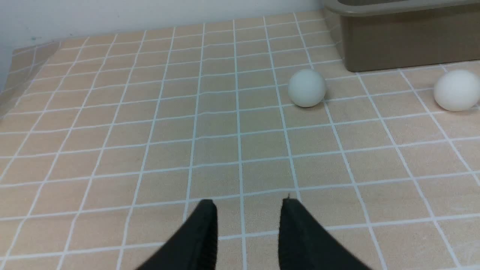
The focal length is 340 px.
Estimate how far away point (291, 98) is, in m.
0.367
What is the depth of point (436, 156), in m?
0.305
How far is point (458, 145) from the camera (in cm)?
31.1
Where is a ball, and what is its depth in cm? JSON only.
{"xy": [307, 86], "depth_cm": 34.9}
